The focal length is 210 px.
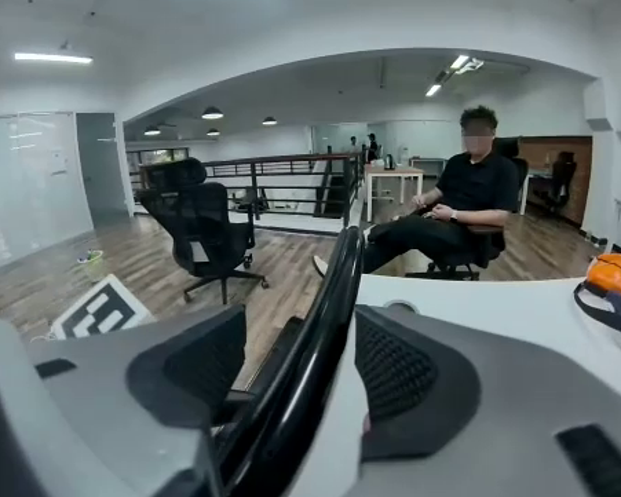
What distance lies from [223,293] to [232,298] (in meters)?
0.13

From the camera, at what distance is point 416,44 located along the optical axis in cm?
144.1

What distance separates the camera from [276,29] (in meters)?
1.64

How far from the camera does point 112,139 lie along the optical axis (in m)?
3.04

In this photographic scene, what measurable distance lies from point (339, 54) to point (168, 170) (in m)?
2.27

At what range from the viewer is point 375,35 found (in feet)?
4.88

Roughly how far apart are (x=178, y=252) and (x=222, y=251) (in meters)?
0.31

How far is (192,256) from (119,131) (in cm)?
473.7

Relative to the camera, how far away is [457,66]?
8.603ft

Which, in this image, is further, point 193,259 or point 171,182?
point 193,259

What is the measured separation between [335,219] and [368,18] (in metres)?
2.56

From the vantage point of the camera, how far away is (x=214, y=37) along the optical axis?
1790 mm

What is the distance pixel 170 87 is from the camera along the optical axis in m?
2.37

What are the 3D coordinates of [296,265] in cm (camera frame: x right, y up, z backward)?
(-13.2, -16.2, -203.6)

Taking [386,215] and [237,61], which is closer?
[237,61]

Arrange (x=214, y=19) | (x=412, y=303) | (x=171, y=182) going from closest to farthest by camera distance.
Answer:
(x=412, y=303), (x=171, y=182), (x=214, y=19)

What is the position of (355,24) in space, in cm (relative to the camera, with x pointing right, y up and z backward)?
(57.0, 240.5, -145.9)

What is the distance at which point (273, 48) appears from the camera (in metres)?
1.79

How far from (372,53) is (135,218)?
5230 mm

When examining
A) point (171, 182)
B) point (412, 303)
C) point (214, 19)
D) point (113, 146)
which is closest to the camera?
point (412, 303)

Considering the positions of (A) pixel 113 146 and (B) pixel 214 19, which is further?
(A) pixel 113 146

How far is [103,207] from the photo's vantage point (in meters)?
3.26

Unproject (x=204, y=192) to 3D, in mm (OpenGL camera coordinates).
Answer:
(-529, 268, -930)
